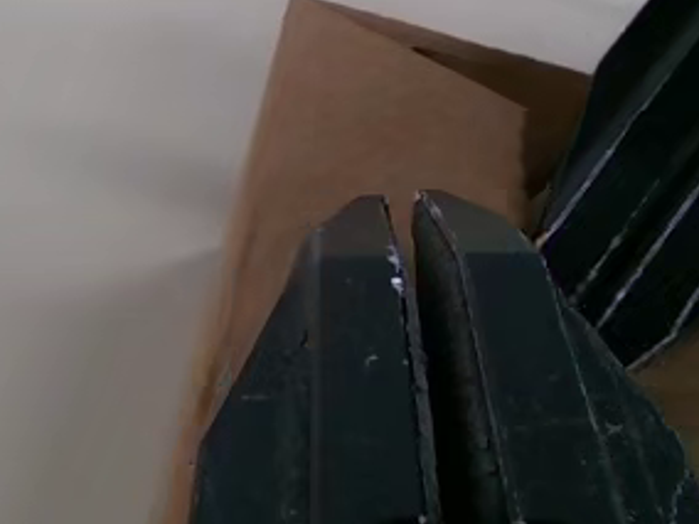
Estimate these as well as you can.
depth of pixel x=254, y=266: 10.3 cm
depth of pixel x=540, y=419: 6.4 cm
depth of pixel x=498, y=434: 6.3 cm
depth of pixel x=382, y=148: 11.4 cm
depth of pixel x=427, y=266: 8.2 cm
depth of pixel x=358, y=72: 12.3 cm
